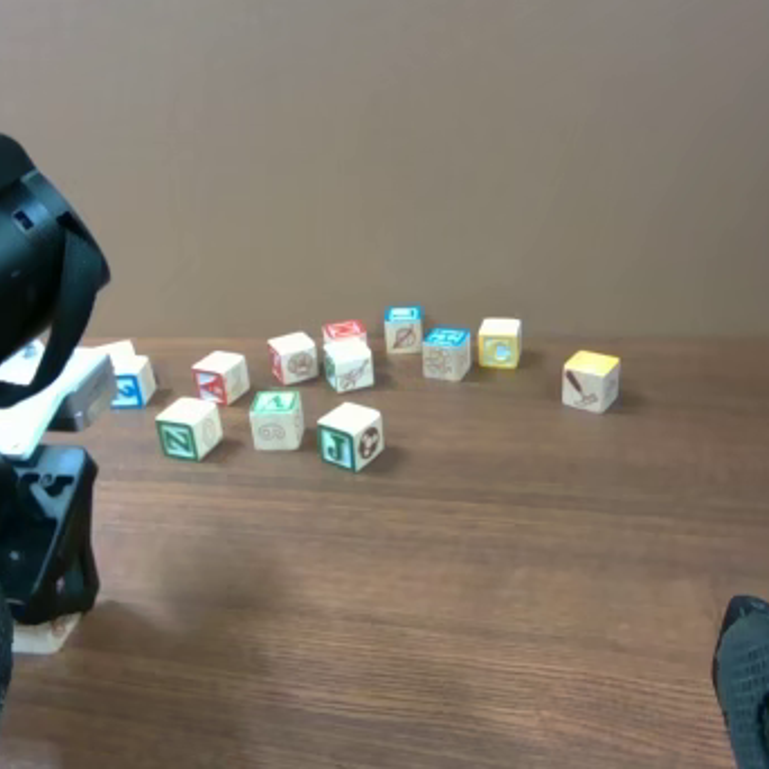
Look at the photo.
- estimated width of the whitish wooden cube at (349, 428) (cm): 4.2
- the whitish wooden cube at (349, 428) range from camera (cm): 45.6
